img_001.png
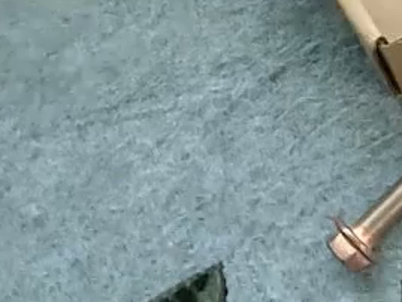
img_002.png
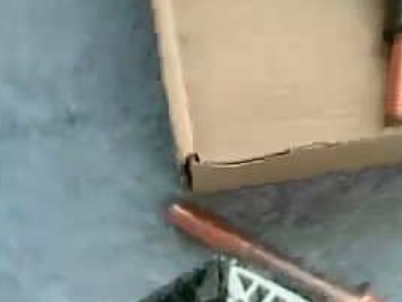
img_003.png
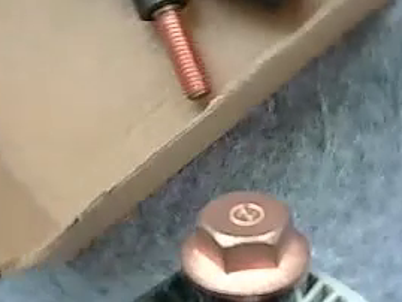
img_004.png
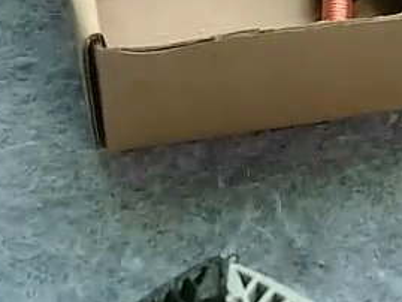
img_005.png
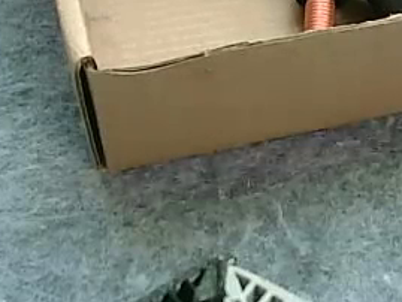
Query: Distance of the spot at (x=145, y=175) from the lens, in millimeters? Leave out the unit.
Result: 196
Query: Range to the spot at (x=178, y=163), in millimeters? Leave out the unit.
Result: 198
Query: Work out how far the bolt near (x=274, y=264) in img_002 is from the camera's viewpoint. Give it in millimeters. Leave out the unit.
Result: 221
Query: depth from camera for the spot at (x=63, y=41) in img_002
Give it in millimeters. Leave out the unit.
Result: 248
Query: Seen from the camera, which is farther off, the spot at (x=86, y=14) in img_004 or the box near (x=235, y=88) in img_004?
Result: box near (x=235, y=88) in img_004
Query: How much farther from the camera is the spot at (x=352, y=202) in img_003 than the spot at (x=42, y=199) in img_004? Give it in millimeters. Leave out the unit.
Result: 33
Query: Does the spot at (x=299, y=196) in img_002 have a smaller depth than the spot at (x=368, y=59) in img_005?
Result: No.
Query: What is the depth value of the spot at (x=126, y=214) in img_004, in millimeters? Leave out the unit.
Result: 186
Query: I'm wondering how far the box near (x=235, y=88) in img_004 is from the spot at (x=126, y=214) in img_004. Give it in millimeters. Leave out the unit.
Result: 46
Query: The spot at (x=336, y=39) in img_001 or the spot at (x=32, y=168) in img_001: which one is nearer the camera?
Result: spot at (x=336, y=39) in img_001
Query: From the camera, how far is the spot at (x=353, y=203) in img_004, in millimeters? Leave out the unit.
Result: 192
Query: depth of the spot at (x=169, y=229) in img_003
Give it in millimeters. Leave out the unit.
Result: 231
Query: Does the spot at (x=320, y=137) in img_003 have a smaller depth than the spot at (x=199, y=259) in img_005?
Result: No.
